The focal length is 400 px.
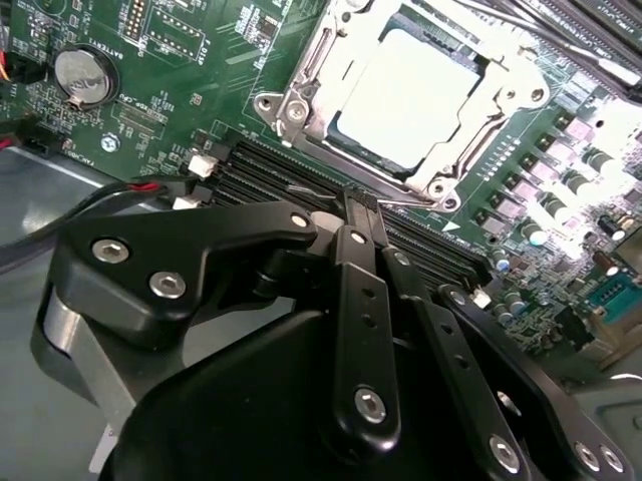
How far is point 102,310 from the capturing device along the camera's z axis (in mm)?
70

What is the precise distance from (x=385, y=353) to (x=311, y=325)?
0.018 metres

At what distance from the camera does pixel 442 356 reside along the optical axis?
0.086 metres

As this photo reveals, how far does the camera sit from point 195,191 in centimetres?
16.1

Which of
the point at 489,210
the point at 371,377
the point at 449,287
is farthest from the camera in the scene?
the point at 489,210

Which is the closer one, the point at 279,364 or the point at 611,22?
the point at 279,364

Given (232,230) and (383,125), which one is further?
(383,125)

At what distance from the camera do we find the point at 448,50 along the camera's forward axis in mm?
147

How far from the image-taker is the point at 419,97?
0.151 metres

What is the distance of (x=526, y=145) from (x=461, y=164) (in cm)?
2.9

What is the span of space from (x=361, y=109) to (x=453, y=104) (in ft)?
0.117

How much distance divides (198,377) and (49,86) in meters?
0.152

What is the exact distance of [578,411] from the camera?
0.094 m

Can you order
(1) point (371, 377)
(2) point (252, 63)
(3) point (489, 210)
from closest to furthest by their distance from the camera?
(1) point (371, 377), (2) point (252, 63), (3) point (489, 210)

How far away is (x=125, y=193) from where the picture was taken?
14.3cm

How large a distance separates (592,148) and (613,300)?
0.087m

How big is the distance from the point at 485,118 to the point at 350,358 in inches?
4.88

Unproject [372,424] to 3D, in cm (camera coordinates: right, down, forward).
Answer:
(0.8, 3.0, 6.3)

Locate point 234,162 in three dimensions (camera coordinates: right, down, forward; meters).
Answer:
(-0.036, -0.032, 0.169)

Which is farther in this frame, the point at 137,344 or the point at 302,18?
the point at 302,18

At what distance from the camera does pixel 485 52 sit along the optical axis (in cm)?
14.7

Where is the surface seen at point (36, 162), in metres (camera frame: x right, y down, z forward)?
(-0.119, -0.031, 0.165)

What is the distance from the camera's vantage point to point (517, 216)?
7.35 inches
